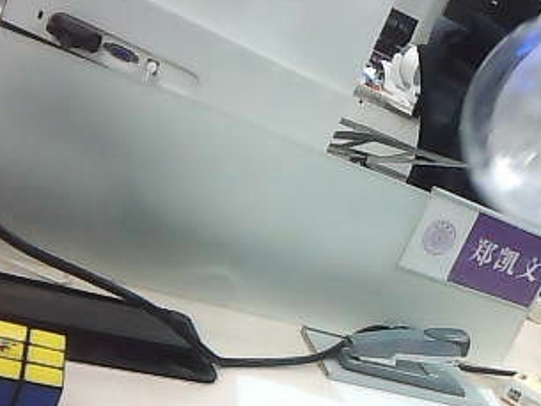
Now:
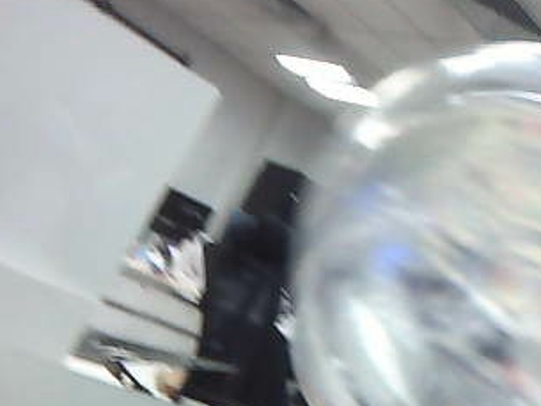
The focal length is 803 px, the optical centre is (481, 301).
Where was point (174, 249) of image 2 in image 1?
[387, 62]
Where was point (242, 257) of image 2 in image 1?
[455, 62]
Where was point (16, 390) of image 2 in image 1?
[290, 175]
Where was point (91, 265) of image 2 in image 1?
[340, 55]
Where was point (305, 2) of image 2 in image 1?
out of view
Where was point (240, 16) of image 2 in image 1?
out of view
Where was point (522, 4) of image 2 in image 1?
out of view
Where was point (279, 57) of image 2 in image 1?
out of view
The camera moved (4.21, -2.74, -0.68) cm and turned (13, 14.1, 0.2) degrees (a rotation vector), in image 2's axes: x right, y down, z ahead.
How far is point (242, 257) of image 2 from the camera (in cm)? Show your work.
Same point in image 1: (455, 62)
Lens distortion: small
Corrected for the turn = (455, 62) rotated by (-13, -14.1, -0.2) degrees = (255, 247)
Disparity in x = 255 − 242 = 13 px
Pixels from centre = 255 − 481 = -226 px
Depth = (focal length × move right − pixels from centre × move ahead) ÷ disparity = (803 × 4.21 − (-226) × (-0.68)) ÷ 13 = (3380.63 − 153.68) ÷ 13 = 3226.95 ÷ 13 = 248.2 cm
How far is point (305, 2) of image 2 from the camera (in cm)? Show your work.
Same point in image 1: out of view, so can't triangulate
Depth by eye ≈ 548.9 cm
